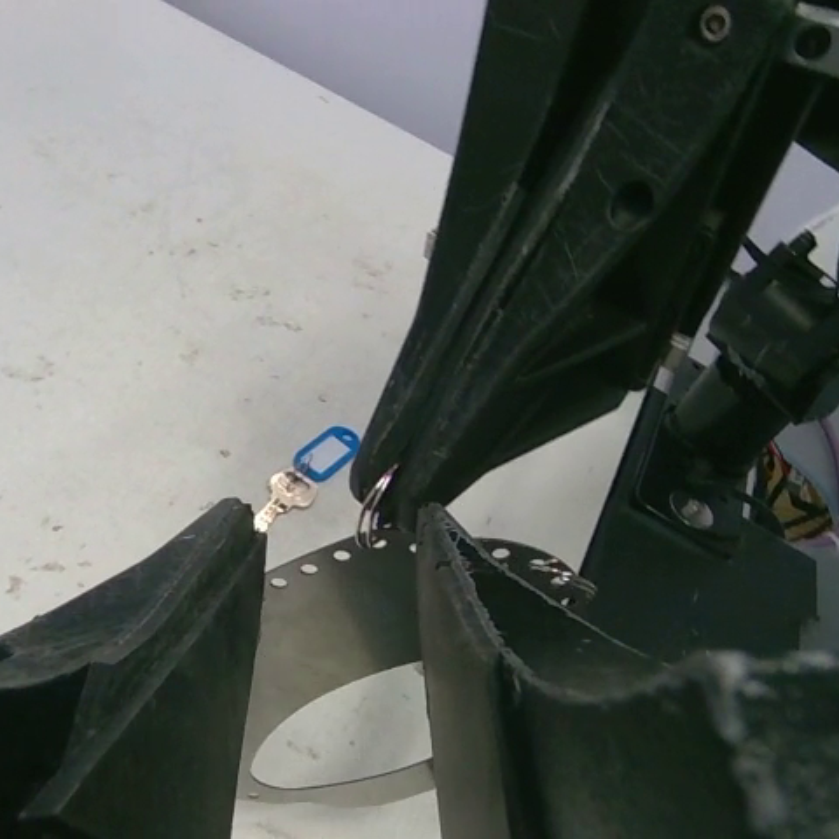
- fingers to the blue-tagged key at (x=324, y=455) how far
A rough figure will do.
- Approximately 27 centimeters.
